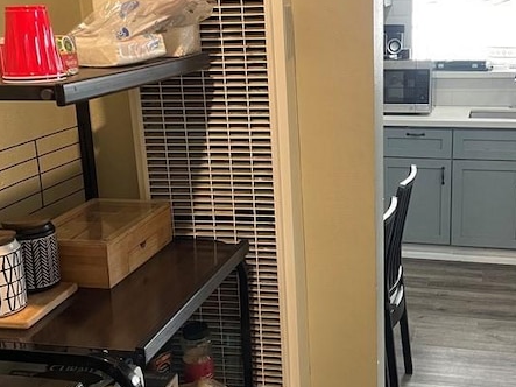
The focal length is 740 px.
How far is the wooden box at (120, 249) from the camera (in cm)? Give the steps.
Endpoints: (56, 235), (172, 235)
Physical size ≈ 25.3 cm
Size in the image = 172 − 56 = 116 px
Distance = focal length × physical size / size in the image = 740 × 25.3 / 116 = 161.4 cm
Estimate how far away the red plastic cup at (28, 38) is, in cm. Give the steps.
Endpoints: (32, 5), (32, 81)
Physical size ≈ 12.5 cm
Size in the image = 81 − 5 = 76 px
Distance = focal length × physical size / size in the image = 740 × 12.5 / 76 = 121.7 cm
